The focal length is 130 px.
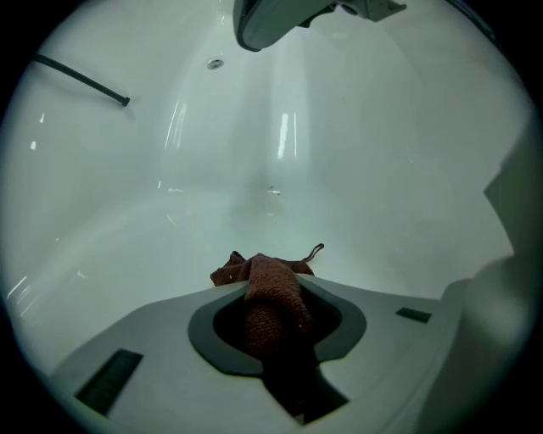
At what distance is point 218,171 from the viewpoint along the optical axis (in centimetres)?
30.4

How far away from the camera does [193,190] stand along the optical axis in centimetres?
28.9

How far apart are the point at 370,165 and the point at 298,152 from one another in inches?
7.27

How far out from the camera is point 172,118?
0.255m

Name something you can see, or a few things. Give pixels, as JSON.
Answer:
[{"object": "dark brown cloth", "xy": [272, 297]}]

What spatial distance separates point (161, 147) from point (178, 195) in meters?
0.157

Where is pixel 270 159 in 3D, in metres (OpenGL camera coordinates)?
(-0.007, 0.148, -0.312)

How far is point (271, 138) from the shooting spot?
0.306 meters

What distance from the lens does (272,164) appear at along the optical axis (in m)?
0.313

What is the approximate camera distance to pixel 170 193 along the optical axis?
265 millimetres

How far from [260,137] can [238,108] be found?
0.355ft

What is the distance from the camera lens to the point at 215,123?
282 millimetres

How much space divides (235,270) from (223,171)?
27.0 centimetres

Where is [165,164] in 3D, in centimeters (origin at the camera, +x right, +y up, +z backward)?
(-28.7, 14.0, -26.8)

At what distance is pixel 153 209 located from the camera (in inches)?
8.46
